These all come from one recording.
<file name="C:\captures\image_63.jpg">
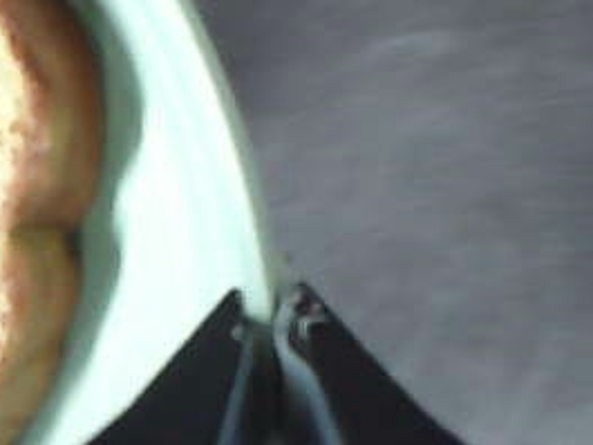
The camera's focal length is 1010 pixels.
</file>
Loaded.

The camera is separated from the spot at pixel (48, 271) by 6.2 inches.
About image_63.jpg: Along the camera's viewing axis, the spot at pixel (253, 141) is 12.6 inches out.
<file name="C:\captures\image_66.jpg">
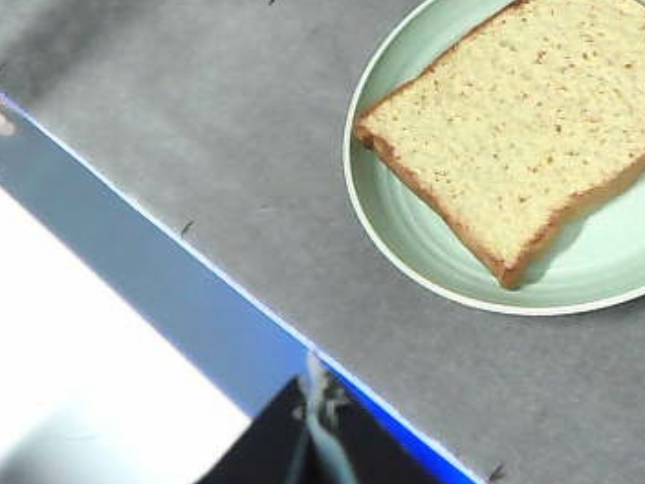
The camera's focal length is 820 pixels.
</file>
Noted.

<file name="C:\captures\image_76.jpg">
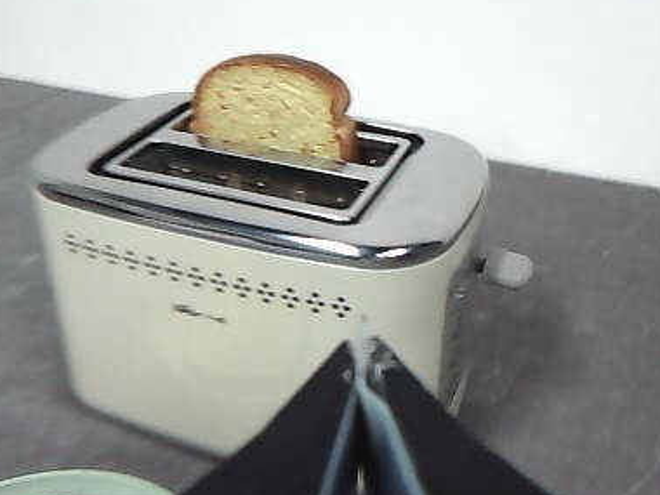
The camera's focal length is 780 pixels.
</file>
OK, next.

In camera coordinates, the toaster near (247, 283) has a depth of 15.4 inches.
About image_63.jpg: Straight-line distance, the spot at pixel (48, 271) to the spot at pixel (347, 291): 6.1 inches.
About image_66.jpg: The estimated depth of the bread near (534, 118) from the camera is 15.3 inches.
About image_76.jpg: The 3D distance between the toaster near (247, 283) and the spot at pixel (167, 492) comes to 5.3 inches.
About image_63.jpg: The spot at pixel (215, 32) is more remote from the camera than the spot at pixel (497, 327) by 1.8 inches.
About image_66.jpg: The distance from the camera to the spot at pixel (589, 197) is 14.6 inches.
